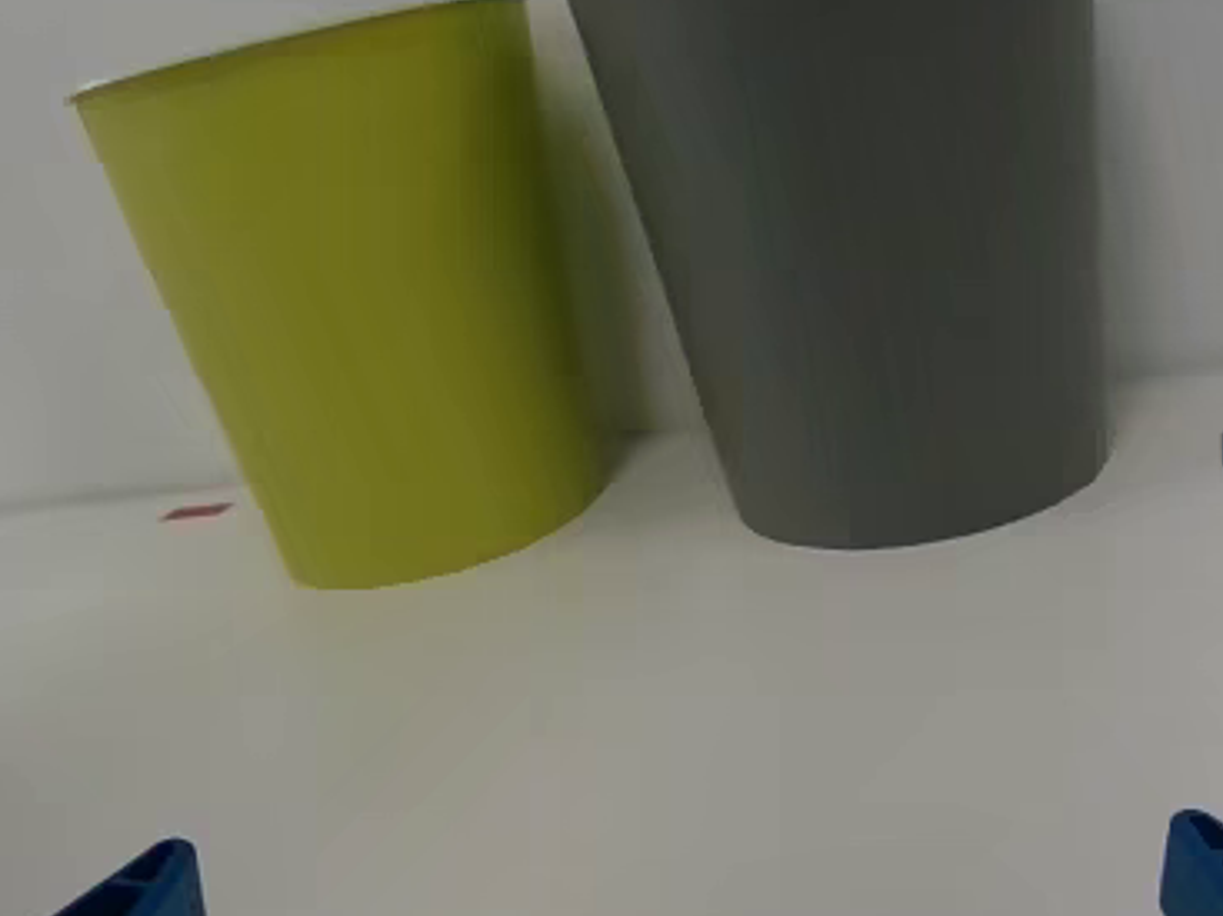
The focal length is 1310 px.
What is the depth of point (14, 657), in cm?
59.5
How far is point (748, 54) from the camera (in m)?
0.42
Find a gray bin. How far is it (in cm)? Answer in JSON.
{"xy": [864, 184], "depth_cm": 43.5}
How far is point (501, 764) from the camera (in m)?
0.40
